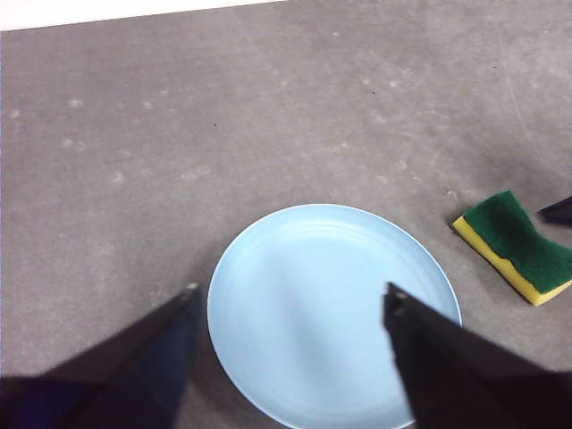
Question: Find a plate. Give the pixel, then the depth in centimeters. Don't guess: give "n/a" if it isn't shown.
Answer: (332, 313), 34.0 cm

